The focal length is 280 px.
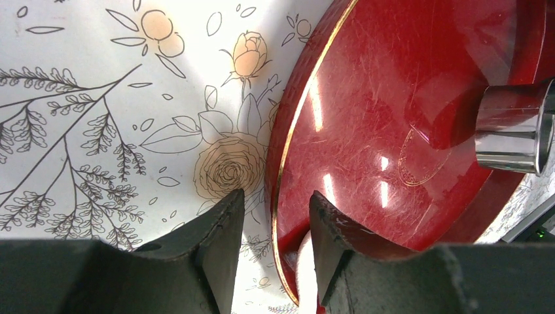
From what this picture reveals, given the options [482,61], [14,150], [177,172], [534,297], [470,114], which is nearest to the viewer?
[534,297]

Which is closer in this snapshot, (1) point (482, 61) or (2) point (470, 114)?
(1) point (482, 61)

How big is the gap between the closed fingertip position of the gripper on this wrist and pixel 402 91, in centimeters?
10.5

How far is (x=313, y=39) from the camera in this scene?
12.8 cm

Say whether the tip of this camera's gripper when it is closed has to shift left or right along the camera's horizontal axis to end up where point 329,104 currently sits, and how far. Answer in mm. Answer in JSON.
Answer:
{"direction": "right", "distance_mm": 30}

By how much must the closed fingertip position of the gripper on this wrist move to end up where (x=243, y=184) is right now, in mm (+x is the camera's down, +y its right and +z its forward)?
(-6, -17, 1)

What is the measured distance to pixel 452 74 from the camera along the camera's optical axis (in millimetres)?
195

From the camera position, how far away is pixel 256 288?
0.19 meters

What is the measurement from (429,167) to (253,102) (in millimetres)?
170

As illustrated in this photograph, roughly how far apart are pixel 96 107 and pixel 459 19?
0.21 m

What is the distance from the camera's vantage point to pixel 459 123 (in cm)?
22.5

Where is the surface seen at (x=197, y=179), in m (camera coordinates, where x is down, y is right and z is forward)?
(0.009, -0.039, 0.136)

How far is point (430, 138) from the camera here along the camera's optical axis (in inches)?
8.42

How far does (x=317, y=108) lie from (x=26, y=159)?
0.12m

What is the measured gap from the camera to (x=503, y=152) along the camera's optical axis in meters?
0.21

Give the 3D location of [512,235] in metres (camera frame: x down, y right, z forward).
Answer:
(0.127, 0.390, 0.464)

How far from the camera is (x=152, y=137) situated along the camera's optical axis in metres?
0.12

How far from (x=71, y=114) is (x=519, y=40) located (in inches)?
11.66

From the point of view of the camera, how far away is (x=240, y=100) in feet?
0.42

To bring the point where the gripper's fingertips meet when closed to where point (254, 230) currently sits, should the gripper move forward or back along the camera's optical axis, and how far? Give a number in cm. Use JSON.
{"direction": "forward", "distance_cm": 2.0}

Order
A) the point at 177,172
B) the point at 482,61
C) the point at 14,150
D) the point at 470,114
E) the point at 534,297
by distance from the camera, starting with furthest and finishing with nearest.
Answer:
the point at 470,114, the point at 482,61, the point at 177,172, the point at 14,150, the point at 534,297

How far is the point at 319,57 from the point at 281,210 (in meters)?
0.09

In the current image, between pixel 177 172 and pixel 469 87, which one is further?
pixel 469 87

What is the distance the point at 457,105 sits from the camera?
0.21 meters

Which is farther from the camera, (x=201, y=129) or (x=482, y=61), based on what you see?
(x=482, y=61)

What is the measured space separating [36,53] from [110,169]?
0.05 m

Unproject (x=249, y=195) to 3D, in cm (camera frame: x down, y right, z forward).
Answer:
(2.0, -1.6, 15.6)
